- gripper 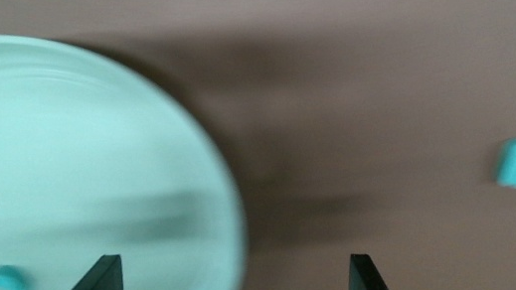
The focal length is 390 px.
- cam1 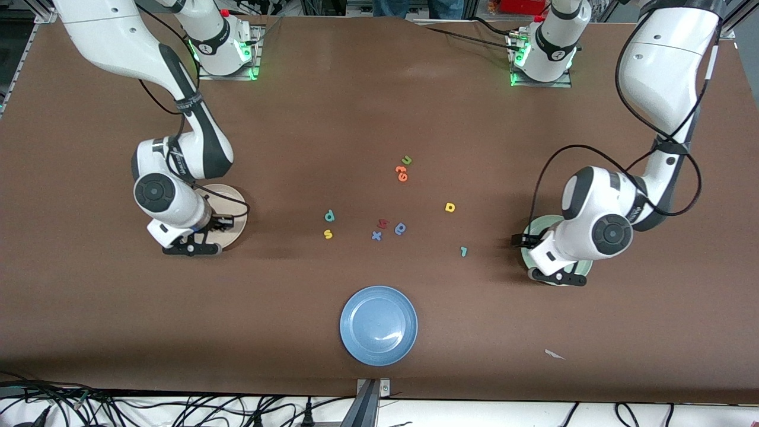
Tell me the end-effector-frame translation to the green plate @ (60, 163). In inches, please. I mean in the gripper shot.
Left: 3.5 in, up: 1.5 in, forward: 1.2 in
